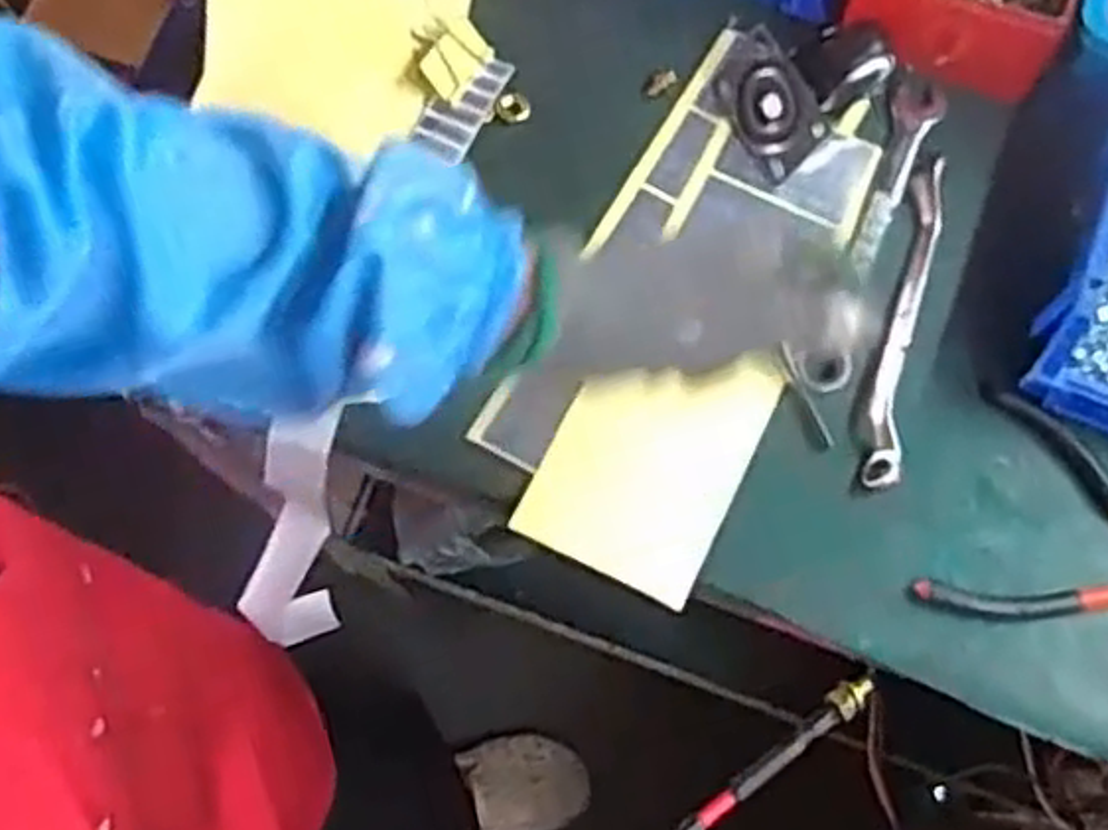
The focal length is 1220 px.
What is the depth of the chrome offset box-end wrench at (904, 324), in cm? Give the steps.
Edge pixels: (927, 159), (872, 494)
Actual span parallel to the image plane ~ 17.3 cm
Span in pixels = sqrt((927 - 872)**2 + (494 - 159)**2) = 339 px
Depth = focal length * actual span / span in pixels = 1220 * 17.3 / 339 = 62.3 cm
